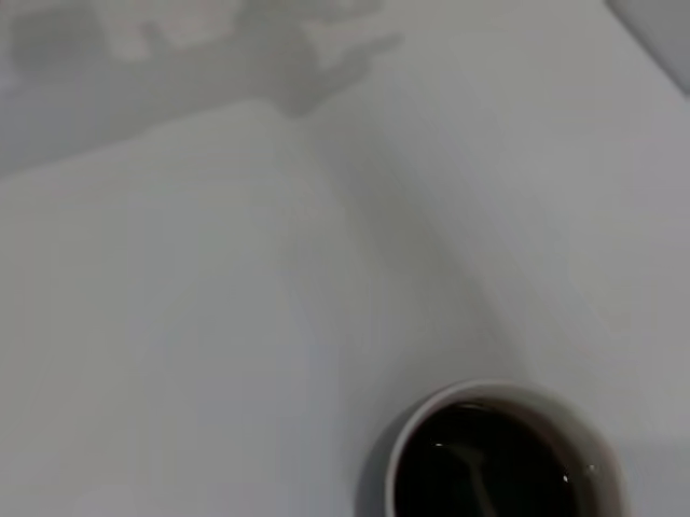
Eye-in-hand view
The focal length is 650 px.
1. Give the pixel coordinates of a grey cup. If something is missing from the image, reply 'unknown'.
(497,458)
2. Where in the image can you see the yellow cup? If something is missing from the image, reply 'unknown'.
unknown
